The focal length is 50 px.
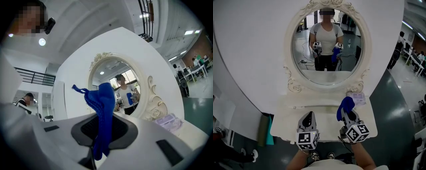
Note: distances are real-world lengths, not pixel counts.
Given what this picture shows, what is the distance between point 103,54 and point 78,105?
696 mm

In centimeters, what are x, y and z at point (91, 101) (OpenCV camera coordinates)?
(-3.0, 3.0, 9.6)

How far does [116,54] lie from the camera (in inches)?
15.37

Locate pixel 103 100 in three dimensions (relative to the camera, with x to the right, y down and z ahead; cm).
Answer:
(-0.6, 2.8, 9.1)

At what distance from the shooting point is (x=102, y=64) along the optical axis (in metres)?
0.506

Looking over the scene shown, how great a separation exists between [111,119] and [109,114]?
11 mm

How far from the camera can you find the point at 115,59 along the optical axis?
427 mm

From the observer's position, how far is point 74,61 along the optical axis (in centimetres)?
94.0

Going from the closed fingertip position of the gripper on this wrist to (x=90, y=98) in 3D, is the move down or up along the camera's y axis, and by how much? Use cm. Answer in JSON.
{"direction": "up", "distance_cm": 2.7}

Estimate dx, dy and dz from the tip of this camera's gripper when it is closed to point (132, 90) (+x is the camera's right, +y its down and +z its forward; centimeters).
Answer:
(19.6, -2.3, 23.1)

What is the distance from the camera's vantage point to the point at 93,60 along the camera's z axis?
1.663ft

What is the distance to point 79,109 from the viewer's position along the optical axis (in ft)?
1.912

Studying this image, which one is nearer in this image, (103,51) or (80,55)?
(103,51)

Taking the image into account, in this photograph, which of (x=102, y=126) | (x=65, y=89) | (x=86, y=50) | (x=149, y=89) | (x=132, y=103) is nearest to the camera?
(x=102, y=126)

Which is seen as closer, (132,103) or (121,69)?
(132,103)

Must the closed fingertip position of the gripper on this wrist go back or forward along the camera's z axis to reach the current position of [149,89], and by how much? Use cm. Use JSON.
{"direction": "forward", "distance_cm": 14.2}

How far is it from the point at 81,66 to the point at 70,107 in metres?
0.741

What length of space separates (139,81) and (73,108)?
0.918 meters

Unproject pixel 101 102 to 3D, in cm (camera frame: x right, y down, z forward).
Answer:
(-0.9, 3.1, 9.1)

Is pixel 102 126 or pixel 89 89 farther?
pixel 89 89

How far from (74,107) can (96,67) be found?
65.3 cm

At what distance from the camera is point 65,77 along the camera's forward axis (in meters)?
1.100

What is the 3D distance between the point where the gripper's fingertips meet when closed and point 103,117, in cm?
2.7

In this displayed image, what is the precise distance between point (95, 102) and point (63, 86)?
4.620 ft

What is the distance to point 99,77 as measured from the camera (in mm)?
521

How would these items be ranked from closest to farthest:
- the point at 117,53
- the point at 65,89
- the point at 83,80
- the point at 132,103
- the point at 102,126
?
the point at 102,126, the point at 132,103, the point at 117,53, the point at 83,80, the point at 65,89

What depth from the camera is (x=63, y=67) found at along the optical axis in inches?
56.33
